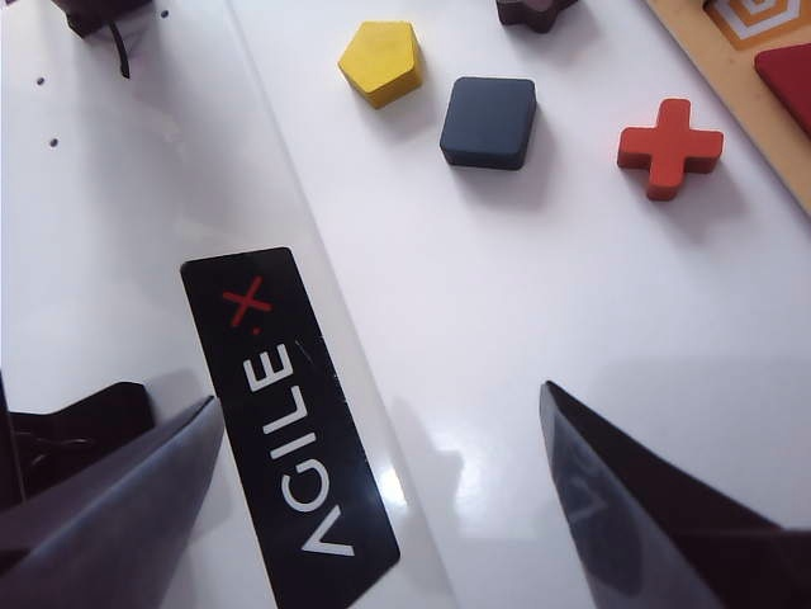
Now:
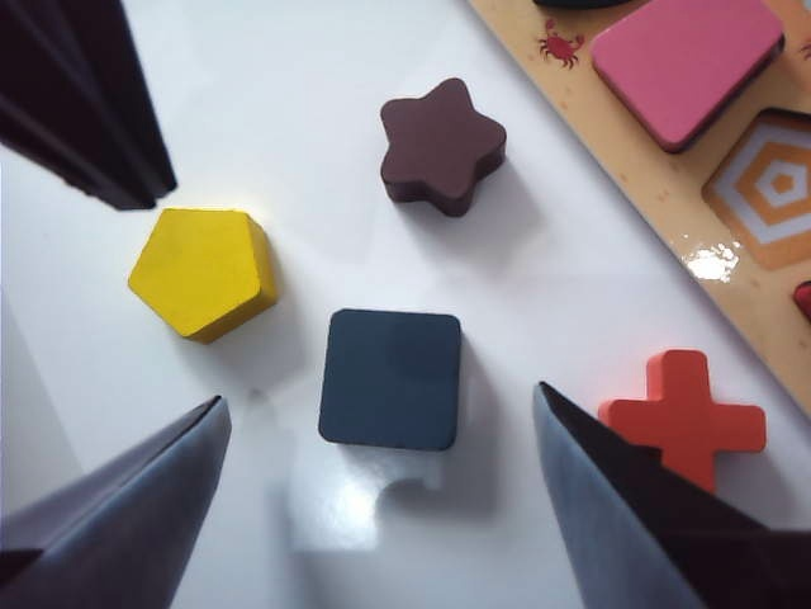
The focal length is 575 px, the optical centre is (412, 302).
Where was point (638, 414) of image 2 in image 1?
[639, 135]
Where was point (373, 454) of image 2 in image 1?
[471, 174]
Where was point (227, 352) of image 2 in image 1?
[388, 114]
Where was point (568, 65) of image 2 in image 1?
out of view
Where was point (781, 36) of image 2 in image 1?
out of view
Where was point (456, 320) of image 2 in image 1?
[532, 83]
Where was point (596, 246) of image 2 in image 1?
[633, 49]
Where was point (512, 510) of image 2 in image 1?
[554, 211]
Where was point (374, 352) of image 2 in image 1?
[478, 99]
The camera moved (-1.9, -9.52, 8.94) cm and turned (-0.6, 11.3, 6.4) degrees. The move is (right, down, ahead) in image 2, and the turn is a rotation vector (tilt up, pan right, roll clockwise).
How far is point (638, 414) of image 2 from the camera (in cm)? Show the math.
Match in image 1: (639, 135)
Lens distortion: small
With the camera's turn undone = (639, 135) rotated by (0.6, -11.3, -6.4) degrees = (498, 120)
Disparity in y = 120 − 414 = -294 px
Pixels from centre = 120 − 302 = -182 px
Depth = (focal length × move down − pixels from centre × move ahead) / disparity = (575 × (-9.52) − (-182) × 8.94) / (-294) = (-5474 − (-1627.08)) / (-294) = -3846.92 / (-294) = 13.1 cm
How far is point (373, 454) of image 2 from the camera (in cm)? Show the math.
Match in image 1: (471, 174)
Lens distortion: small
With the camera's turn undone = (471, 174) rotated by (0.6, -11.3, -6.4) degrees = (342, 168)
Disparity in y = 168 − 454 = -286 px
Pixels from centre = 168 − 302 = -134 px
Depth = (focal length × move down − pixels from centre × move ahead) / disparity = (575 × (-9.52) − (-134) × 8.94) / (-286) = (-5474 − (-1197.96)) / (-286) = -4276.04 / (-286) = 15.0 cm
